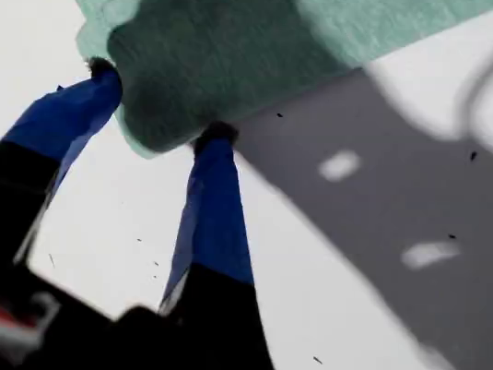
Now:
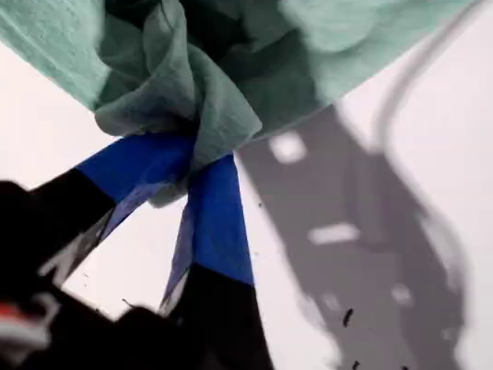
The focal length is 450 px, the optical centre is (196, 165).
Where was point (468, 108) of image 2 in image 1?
out of view
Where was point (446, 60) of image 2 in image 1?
out of view
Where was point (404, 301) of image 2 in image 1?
out of view
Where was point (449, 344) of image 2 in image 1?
out of view
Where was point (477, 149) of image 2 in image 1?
out of view
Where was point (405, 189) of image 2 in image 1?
out of view
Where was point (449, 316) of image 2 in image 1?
out of view
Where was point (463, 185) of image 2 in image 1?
out of view
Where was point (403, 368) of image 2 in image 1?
out of view
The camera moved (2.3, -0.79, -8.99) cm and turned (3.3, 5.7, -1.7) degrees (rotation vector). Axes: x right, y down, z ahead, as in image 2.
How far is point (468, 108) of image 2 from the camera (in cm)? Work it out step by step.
Same point in image 1: out of view, so can't triangulate
Depth by eye ≈ 14.1 cm
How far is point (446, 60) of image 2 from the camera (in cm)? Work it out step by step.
Same point in image 1: out of view, so can't triangulate
Depth by eye ≈ 13.7 cm
